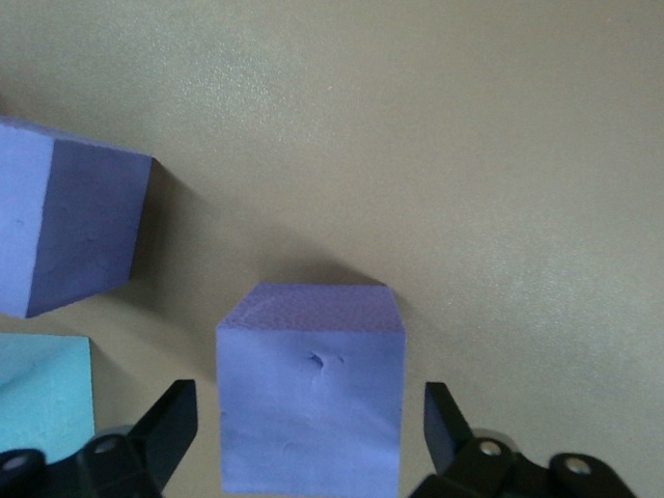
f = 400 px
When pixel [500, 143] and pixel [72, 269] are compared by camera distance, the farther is pixel [500, 143].
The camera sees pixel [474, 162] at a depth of 173 mm.
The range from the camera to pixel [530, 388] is 187 mm.
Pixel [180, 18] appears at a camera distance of 168 mm.
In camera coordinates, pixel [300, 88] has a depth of 171 mm.
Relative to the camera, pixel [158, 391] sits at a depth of 195 mm.
